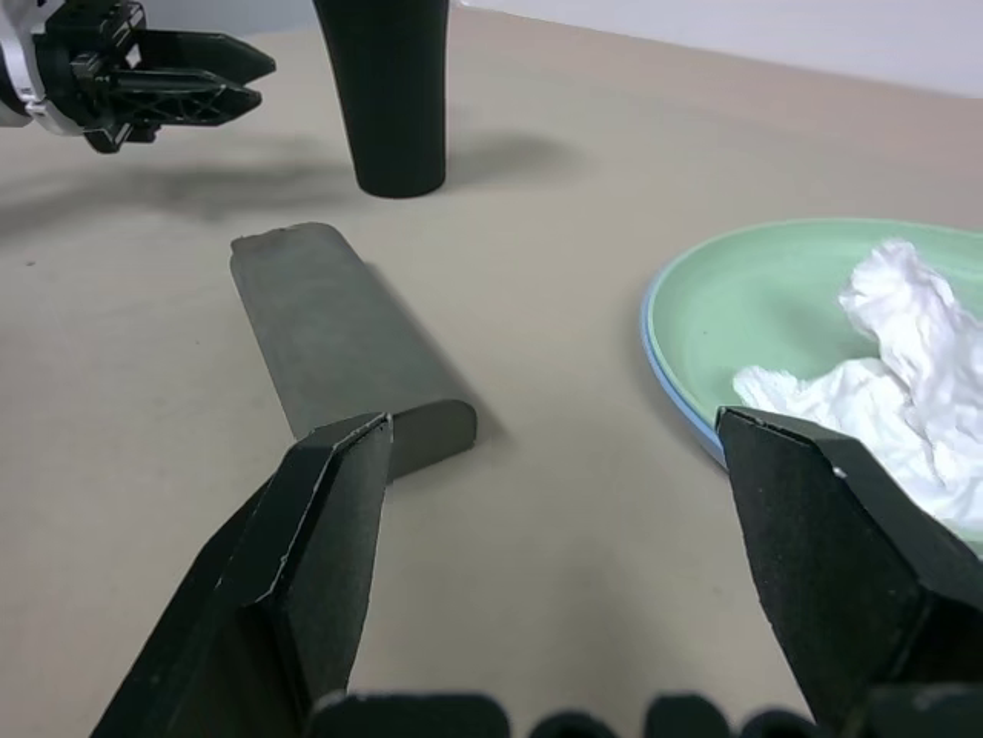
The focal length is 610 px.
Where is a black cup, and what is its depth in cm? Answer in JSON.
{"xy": [387, 45], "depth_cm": 28.7}
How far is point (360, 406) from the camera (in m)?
0.18
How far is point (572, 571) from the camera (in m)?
0.17
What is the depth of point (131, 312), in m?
0.27
